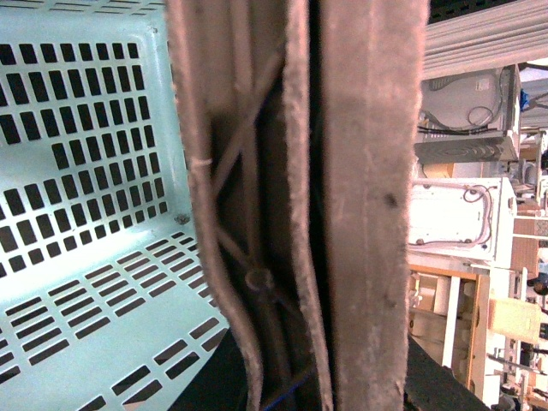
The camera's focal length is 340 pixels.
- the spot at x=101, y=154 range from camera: 11.8 inches
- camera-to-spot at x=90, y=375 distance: 8.8 inches
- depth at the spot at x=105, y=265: 12.5 inches
